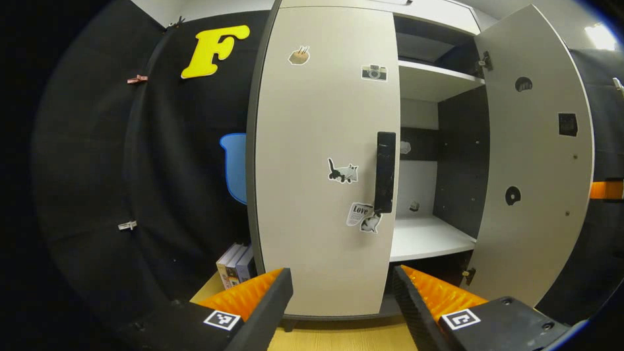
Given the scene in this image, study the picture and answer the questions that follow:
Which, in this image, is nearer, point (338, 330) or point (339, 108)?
point (339, 108)

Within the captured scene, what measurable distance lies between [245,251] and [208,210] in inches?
12.05

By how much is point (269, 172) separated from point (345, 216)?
159 mm

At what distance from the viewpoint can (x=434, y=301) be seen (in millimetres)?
82

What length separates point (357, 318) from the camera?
41.5 centimetres

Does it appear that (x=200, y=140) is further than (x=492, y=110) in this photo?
Yes

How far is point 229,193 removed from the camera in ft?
2.559

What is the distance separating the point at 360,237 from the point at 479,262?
0.335 meters

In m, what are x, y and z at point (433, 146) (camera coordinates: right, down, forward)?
(0.414, -0.115, 0.631)

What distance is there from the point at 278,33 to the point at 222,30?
26.68 inches

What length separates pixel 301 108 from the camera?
0.344 metres

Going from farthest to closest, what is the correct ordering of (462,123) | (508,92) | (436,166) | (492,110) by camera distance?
(436,166) → (462,123) → (492,110) → (508,92)

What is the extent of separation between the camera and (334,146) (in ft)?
1.141

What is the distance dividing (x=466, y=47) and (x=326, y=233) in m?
0.643

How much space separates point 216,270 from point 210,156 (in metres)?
0.586

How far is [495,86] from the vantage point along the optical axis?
0.944 feet

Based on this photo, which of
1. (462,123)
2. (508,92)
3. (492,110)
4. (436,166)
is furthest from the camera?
(436,166)

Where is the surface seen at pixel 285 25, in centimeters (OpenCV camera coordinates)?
(-6.8, -34.7, 32.9)

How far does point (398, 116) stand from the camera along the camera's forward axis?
0.335m

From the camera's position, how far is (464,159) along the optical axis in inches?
18.27

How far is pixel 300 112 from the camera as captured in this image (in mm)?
345

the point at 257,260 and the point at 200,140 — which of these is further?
the point at 200,140

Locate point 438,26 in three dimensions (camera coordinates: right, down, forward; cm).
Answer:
(28.9, -42.0, 31.9)
